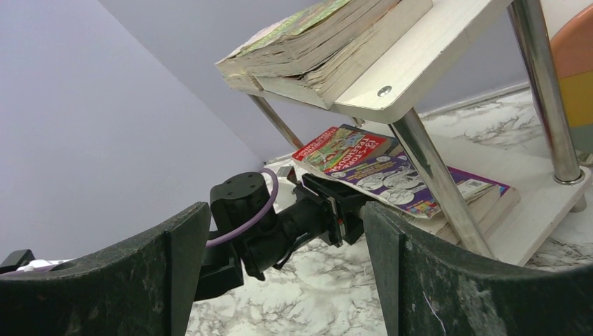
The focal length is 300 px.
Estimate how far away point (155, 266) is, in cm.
9.0
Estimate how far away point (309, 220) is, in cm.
39.9
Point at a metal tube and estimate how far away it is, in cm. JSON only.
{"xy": [408, 129], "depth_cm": 24.4}
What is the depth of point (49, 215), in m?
0.688
